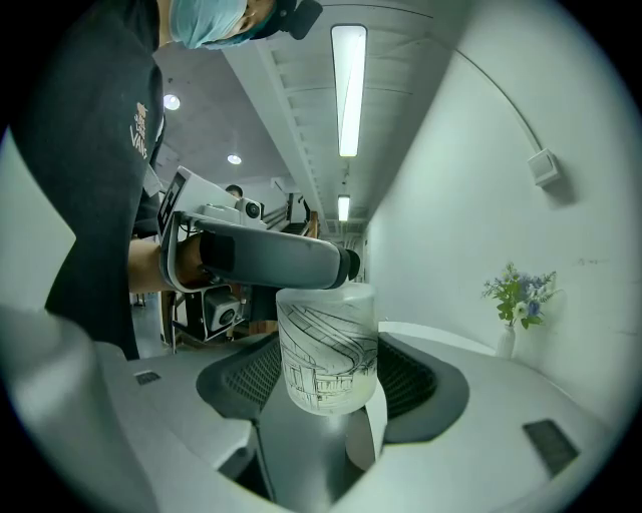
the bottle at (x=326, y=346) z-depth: 7.5 centimetres.
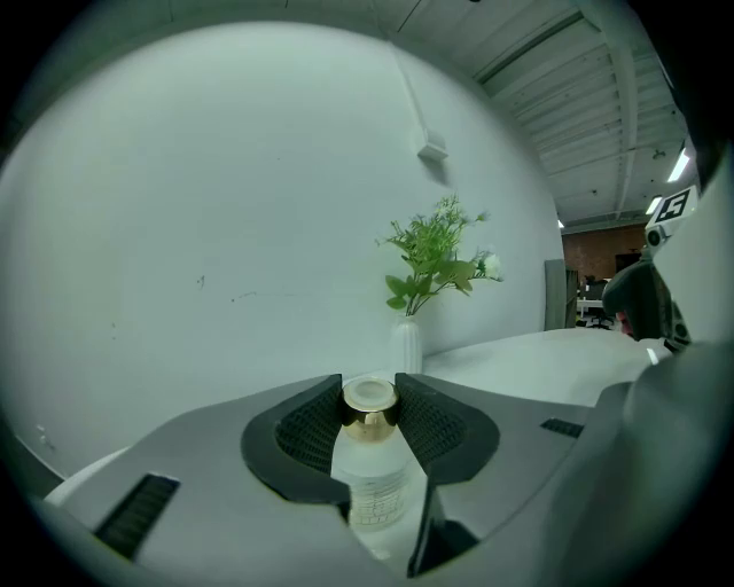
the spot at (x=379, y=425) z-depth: 8.9 centimetres.
